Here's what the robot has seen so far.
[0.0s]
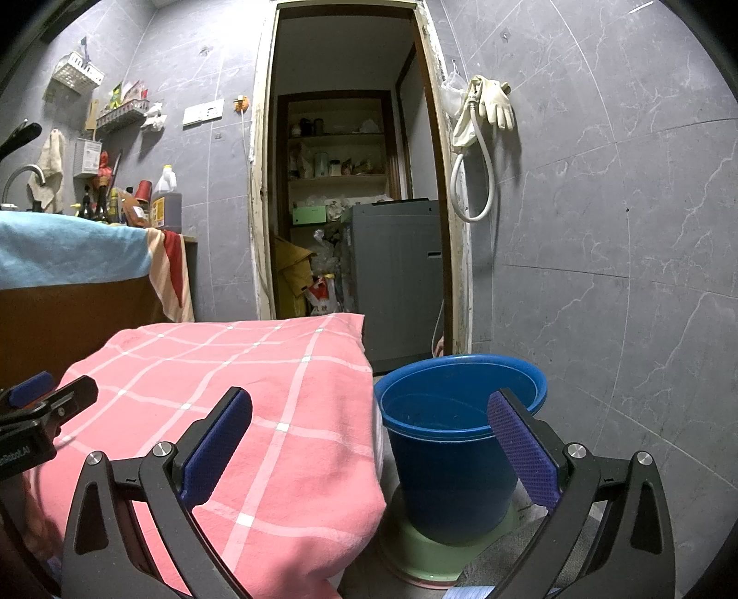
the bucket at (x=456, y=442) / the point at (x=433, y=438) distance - 26 millimetres
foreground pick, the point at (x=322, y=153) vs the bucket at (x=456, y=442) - The bucket at (x=456, y=442)
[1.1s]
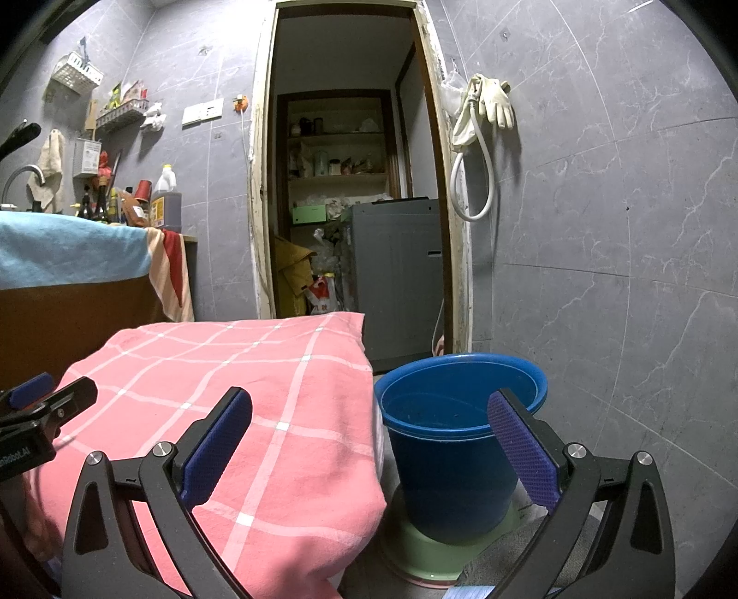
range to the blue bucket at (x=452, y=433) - 275 millimetres
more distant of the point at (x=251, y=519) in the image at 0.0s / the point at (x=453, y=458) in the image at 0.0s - The point at (x=453, y=458) in the image at 0.0s
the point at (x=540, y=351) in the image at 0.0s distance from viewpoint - 734 millimetres
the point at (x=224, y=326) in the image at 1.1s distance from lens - 523 millimetres
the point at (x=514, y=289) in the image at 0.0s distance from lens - 852 millimetres
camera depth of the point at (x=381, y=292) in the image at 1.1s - 1333 millimetres
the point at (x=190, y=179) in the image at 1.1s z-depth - 797 millimetres
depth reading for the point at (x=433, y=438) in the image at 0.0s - 284 millimetres
